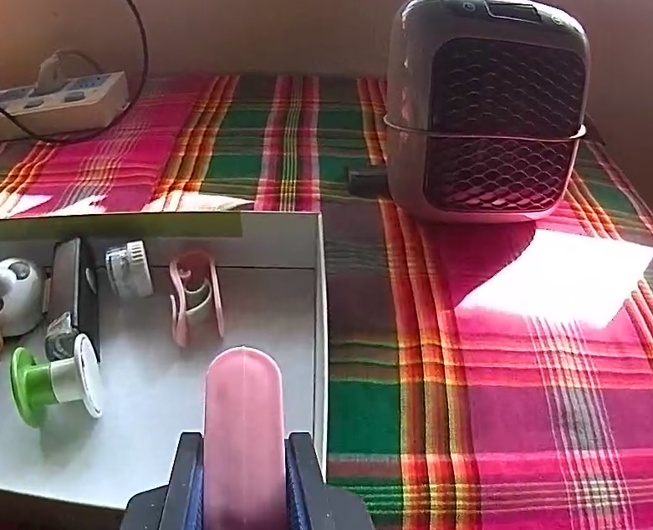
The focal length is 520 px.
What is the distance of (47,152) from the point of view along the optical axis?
36.3cm

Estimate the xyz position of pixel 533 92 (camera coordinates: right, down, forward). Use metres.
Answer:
(0.110, -0.091, 0.244)

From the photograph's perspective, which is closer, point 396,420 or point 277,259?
point 396,420

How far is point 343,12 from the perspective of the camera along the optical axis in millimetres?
446

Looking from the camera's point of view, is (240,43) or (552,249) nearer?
(552,249)

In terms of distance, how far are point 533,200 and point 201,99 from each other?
29.5 centimetres

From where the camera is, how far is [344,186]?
0.329 meters

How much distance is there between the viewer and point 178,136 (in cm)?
37.6

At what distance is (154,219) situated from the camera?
23.7cm

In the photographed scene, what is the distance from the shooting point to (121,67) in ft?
1.561

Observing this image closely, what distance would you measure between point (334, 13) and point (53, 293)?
372 millimetres

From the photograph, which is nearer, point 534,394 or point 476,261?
point 534,394

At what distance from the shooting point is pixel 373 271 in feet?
0.873

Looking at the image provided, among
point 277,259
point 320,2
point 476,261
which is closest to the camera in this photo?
point 277,259

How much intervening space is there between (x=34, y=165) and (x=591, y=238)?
399 millimetres

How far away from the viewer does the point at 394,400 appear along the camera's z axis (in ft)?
0.677

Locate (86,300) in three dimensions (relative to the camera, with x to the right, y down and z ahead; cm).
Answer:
(-10.6, 1.5, 21.1)

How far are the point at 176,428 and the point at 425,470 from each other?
0.099 m

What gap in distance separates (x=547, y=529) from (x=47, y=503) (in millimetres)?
177

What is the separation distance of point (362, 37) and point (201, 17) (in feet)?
0.506

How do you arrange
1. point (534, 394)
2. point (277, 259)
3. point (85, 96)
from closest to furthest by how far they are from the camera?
point (534, 394) → point (277, 259) → point (85, 96)

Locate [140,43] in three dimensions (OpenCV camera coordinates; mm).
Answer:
(-178, -229, 462)

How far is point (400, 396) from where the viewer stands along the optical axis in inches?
8.19
